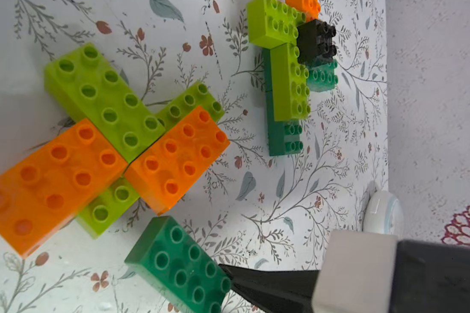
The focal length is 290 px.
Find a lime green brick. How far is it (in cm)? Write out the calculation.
Location: (81, 78)
Opposite edges: (84, 117), (125, 82)
Size in pixels = sqrt((125 - 84)**2 + (117 - 82)**2) = 54 px
Physical size ~ 3.1 cm
Distance = focal length * physical size / size in pixels = 290 * 3.1 / 54 = 16.6 cm
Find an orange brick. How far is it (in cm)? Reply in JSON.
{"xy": [39, 194], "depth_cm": 13.1}
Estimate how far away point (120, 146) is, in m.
0.157
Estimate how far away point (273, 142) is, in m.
0.295
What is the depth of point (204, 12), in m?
0.238
